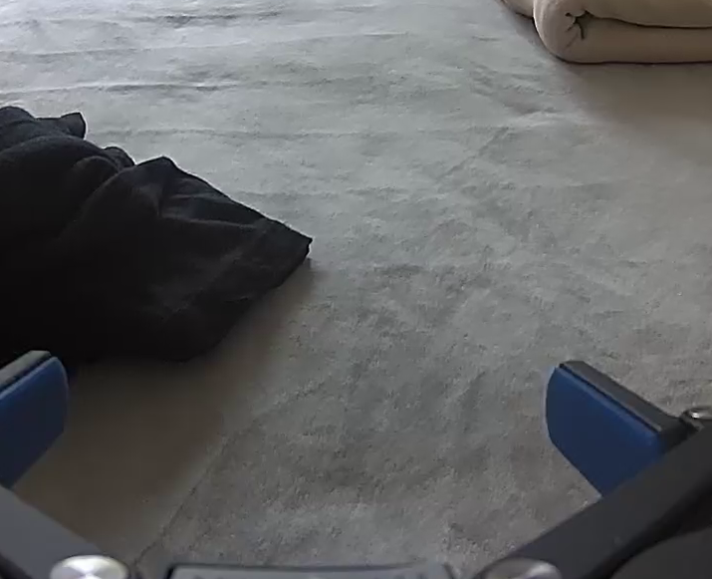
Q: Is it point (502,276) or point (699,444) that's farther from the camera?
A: Point (502,276).
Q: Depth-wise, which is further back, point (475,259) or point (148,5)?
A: Point (148,5).
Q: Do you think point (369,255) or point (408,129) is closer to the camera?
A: Point (369,255).
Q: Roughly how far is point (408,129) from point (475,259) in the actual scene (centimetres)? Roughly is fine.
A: 12 centimetres.
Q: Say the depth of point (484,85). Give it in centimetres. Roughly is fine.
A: 43 centimetres.
